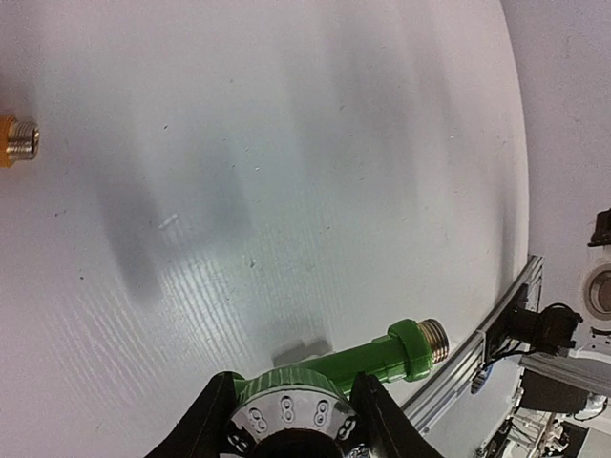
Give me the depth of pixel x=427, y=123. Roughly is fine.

32 cm.

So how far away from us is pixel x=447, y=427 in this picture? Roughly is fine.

47 cm.

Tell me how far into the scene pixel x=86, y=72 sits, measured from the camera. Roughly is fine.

Estimated at 15 cm.

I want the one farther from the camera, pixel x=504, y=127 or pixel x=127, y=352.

The farther one is pixel x=504, y=127.

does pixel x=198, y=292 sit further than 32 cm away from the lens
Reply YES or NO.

NO.

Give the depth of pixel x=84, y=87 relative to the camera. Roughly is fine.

15 cm.

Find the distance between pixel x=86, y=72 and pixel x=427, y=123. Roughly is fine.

Looks like 32 cm.

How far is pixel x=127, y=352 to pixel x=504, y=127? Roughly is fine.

Just about 58 cm.

